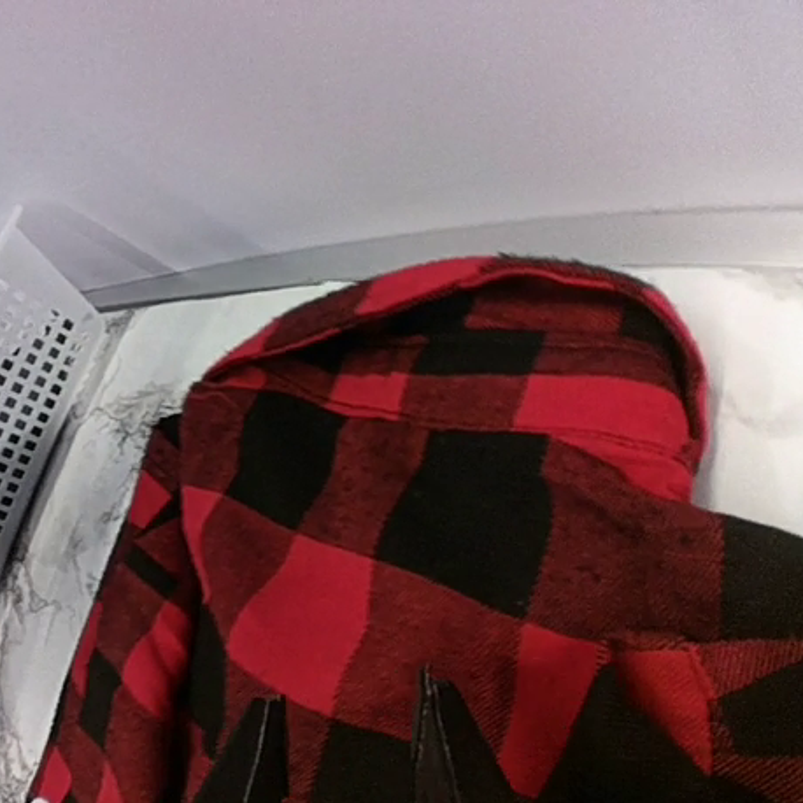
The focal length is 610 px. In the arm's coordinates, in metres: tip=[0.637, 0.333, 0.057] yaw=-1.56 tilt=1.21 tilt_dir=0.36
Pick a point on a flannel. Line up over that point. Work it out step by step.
Flannel: pixel (433, 474)
Spot straight below the gripper: (427, 730)
Gap right in the image ≈ 0.010 m
Gap up in the image ≈ 0.057 m
Image right, in the arm's axes = (cos(yaw), sin(yaw)) = (cos(-1.56), sin(-1.56)) = (0.011, -1.000)
Image up, in the arm's axes = (-sin(yaw), cos(yaw)) = (1.000, 0.011)
Move = gap right × image right + gap up × image up = 0.010 × (0.011, -1.000) + 0.057 × (1.000, 0.011) = (0.057, -0.009) m
Target = tip + move = (0.637, 0.333) + (0.057, -0.009) = (0.694, 0.324) m
Distance to move = √(0.057² + (-0.009)²) = 0.058 m
Lined up before moving (within 0.02 m)? 0.058 ≥ 0.02, so no
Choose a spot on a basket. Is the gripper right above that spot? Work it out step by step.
Basket: pixel (13, 349)
Spot straight below the gripper: (427, 730)
Gap right in the image ≈ -0.251 m
Gap up in the image ≈ 0.227 m
Image right, in the arm's axes = (cos(yaw), sin(yaw)) = (cos(-1.56), sin(-1.56)) = (0.011, -1.000)
Image up, in the arm's axes = (-sin(yaw), cos(yaw)) = (1.000, 0.011)
Move = gap right × image right + gap up × image up = -0.251 × (0.011, -1.000) + 0.227 × (1.000, 0.011) = (0.224, 0.253) m
Target = tip + move = (0.637, 0.333) + (0.224, 0.253) = (0.861, 0.586) m
Distance to move = √(0.224² + 0.253²) = 0.338 m
Lined up (within 0.02 m)? 0.338 ≥ 0.02, so no
